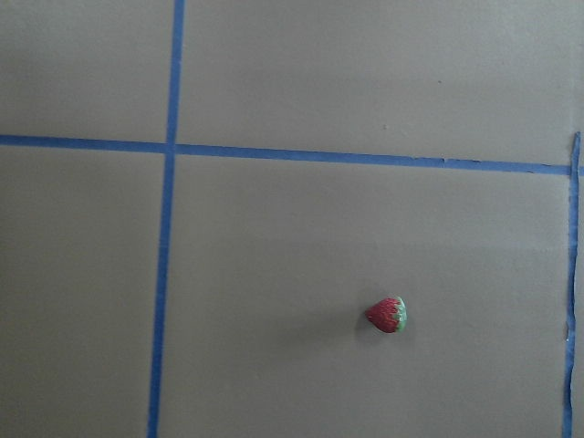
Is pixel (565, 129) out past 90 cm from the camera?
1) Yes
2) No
2

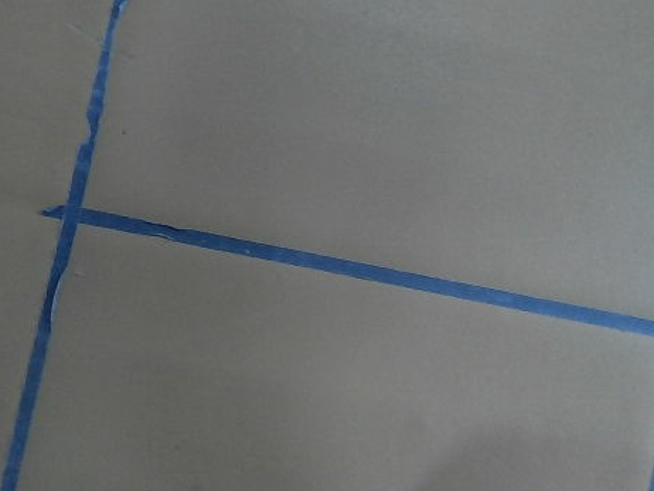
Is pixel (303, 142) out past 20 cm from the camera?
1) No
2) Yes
2

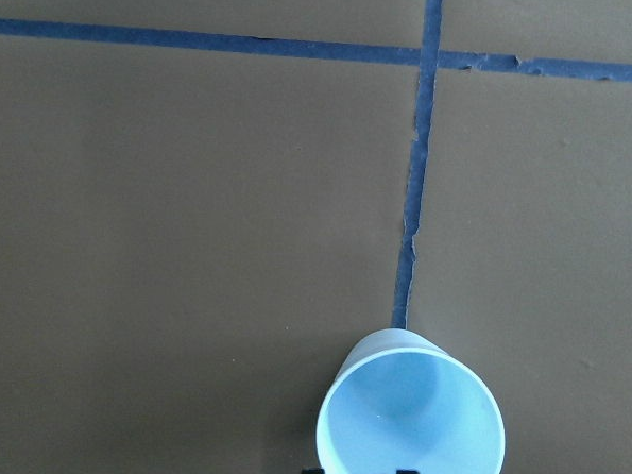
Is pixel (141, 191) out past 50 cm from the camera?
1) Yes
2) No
2

